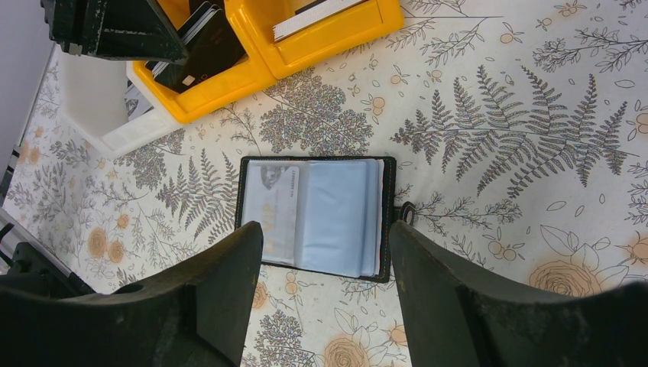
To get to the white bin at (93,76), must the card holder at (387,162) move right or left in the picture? left
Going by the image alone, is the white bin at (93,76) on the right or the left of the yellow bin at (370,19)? left
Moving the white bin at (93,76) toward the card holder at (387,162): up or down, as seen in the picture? down
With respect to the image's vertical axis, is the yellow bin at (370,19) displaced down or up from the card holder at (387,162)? up
